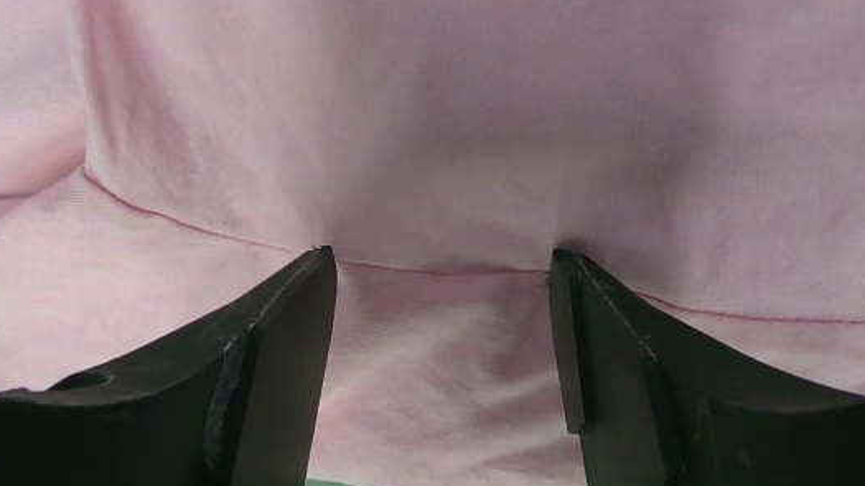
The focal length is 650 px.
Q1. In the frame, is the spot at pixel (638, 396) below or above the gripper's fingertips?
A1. below

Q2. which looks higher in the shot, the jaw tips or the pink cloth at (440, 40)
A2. the pink cloth at (440, 40)

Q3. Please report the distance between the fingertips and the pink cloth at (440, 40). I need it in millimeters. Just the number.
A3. 52

